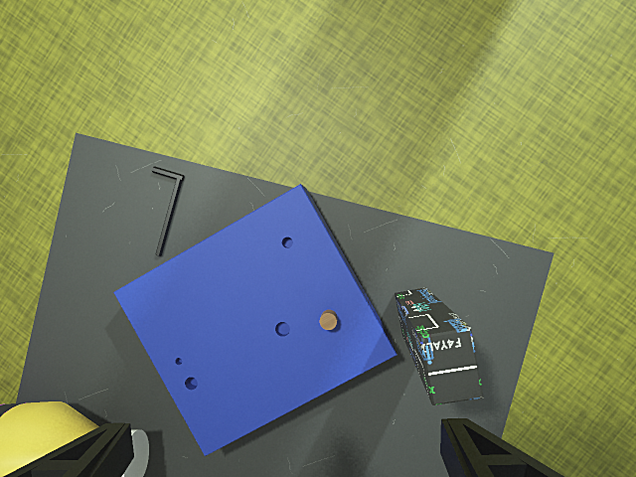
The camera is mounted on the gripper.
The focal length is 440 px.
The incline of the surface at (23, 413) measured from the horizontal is 77°.
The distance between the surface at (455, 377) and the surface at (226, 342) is 13.8 cm.
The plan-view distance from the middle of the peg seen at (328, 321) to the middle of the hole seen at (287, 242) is 4.9 cm.
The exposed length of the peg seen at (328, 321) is 1.0 cm.
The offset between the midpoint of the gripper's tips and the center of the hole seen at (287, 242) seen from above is 4.1 cm.
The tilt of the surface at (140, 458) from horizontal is 90°.
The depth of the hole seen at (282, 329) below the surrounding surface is 0.5 cm.
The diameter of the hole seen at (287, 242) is 0.6 cm.
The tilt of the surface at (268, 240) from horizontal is 0°.
